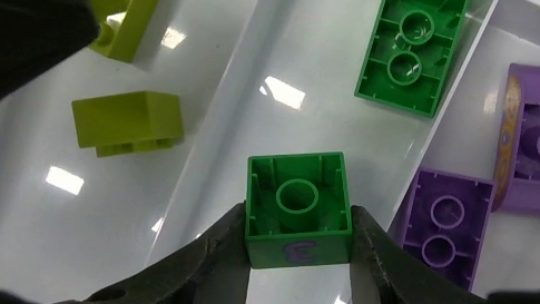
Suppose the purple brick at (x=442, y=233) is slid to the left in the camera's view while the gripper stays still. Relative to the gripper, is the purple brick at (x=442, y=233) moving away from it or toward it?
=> toward it
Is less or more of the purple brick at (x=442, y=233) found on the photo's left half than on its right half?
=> less
